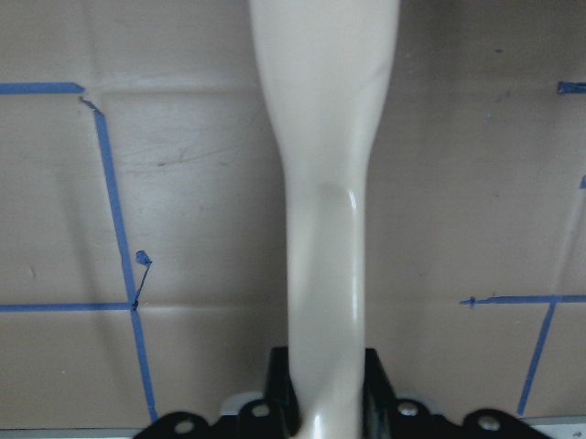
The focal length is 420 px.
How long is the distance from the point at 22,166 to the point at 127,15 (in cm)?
18.2

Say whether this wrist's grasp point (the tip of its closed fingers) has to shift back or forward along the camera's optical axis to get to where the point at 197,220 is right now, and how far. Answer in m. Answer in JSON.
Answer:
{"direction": "forward", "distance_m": 0.284}

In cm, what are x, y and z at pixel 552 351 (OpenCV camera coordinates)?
(32.1, 16.3, 52.8)

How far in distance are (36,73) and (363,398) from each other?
0.403 m

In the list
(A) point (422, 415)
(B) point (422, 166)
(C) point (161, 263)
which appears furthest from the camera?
(C) point (161, 263)

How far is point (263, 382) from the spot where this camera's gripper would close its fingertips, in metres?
0.401

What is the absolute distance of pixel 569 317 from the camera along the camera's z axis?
0.509m

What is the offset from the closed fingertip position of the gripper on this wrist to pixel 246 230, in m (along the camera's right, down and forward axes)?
(-0.064, -0.048, 0.290)

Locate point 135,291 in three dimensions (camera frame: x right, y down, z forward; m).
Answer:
(-0.178, 0.078, 0.475)

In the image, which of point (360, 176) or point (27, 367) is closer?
point (360, 176)

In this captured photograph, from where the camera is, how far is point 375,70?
0.453 feet

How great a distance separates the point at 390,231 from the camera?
457 millimetres

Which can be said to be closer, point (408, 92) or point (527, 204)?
point (408, 92)

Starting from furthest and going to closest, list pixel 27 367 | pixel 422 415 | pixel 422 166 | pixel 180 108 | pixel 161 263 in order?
pixel 27 367
pixel 161 263
pixel 422 166
pixel 180 108
pixel 422 415

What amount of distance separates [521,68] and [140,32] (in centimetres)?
34.9

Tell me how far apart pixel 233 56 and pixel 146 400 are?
42.6 centimetres

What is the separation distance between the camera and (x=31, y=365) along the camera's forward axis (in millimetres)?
509

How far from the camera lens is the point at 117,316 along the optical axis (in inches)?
19.16

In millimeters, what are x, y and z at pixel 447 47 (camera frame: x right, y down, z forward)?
(138, -159, 387)

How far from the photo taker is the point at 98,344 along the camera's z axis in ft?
1.642

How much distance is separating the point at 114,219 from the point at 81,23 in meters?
0.186

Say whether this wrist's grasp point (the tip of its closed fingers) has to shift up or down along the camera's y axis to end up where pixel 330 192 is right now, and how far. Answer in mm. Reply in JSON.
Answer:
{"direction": "up", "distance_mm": 67}

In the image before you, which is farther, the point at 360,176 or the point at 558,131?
the point at 558,131

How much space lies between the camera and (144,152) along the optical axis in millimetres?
415

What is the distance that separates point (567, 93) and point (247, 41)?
1.008 feet

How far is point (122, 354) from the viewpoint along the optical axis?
508 mm

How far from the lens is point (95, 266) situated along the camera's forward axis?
1.512ft
